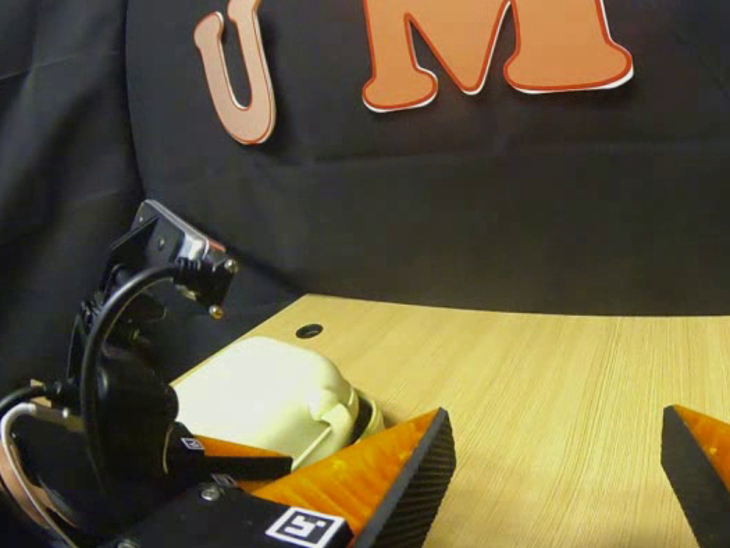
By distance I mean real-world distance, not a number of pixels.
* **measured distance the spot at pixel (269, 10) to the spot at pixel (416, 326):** 63.9 centimeters.
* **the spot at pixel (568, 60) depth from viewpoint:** 40.7 centimeters.
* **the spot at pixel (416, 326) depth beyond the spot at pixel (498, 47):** 29.5 centimeters.
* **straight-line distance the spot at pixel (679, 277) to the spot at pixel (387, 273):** 47.2 centimeters.
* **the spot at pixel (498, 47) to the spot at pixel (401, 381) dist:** 50.9 centimeters.
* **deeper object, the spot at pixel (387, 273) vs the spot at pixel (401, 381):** The spot at pixel (387, 273).
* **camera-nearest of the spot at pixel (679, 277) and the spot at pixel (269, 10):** The spot at pixel (679, 277).
